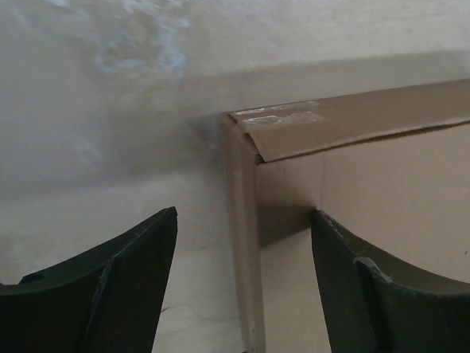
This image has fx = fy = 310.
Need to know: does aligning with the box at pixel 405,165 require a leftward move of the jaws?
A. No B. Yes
A. No
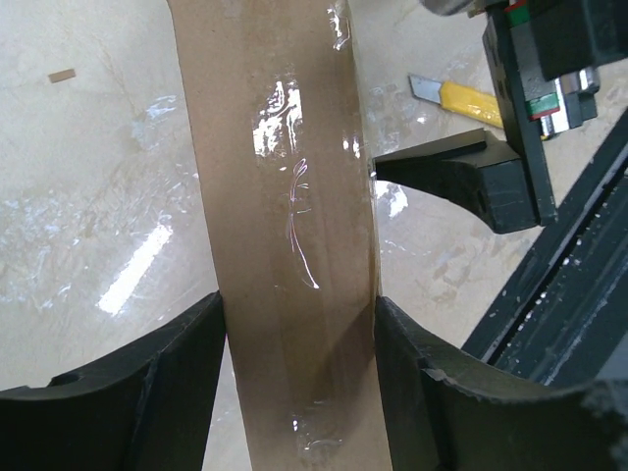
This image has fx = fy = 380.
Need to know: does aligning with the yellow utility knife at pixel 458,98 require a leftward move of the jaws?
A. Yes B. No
B. No
